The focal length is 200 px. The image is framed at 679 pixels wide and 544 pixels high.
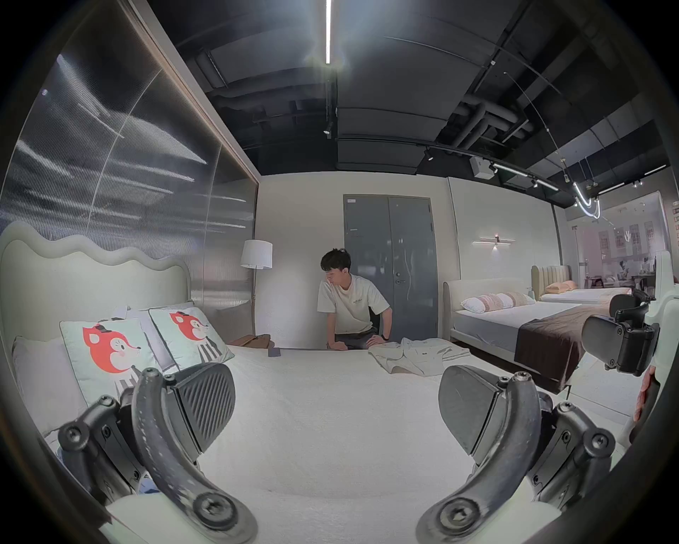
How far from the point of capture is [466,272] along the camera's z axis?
9.570ft

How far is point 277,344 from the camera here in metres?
2.754

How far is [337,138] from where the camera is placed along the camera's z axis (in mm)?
2228

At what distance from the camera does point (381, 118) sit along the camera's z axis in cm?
183.6

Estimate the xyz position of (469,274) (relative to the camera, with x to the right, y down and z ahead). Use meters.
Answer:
(2.156, 0.049, 2.915)

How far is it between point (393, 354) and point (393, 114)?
2.355 m

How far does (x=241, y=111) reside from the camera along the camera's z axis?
2.326 metres

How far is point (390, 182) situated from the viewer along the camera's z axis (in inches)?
118.91

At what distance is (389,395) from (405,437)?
0.810ft

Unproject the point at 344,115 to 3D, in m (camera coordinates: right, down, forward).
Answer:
(0.055, -1.747, 1.810)

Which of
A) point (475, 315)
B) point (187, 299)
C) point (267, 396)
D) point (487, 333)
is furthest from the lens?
point (475, 315)

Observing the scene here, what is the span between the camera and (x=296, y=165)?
3023mm

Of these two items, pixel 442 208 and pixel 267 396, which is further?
pixel 442 208

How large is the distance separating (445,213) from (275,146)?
10.459 feet

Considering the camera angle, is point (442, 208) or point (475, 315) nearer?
point (475, 315)

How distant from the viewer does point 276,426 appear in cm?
48.0

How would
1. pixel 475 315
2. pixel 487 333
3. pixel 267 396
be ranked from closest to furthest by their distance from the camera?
pixel 267 396
pixel 487 333
pixel 475 315

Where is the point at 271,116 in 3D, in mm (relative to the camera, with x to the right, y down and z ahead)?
(-1152, -2587, 2581)

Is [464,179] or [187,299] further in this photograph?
[464,179]

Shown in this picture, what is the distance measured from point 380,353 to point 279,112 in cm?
361.2

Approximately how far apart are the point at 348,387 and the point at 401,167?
126.06 inches

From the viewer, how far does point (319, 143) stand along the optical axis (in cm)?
305.2

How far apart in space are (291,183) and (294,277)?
59.96 inches
